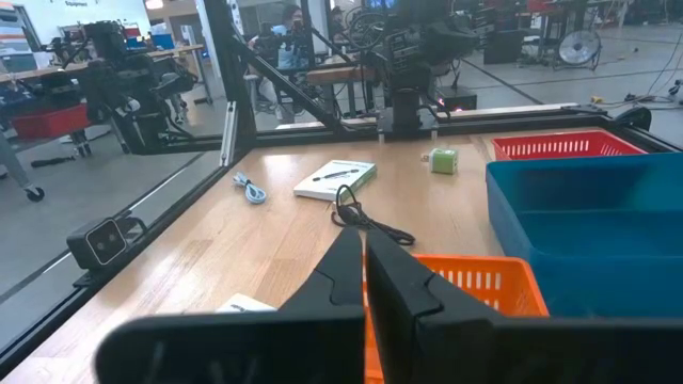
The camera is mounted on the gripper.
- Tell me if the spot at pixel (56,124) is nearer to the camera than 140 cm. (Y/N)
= N.
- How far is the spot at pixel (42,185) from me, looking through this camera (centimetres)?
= 308.8
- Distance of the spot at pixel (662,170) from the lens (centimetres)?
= 37.5
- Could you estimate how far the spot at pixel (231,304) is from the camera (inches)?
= 12.4
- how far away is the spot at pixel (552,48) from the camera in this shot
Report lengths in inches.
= 172.7
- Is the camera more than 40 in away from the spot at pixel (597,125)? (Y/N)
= N.
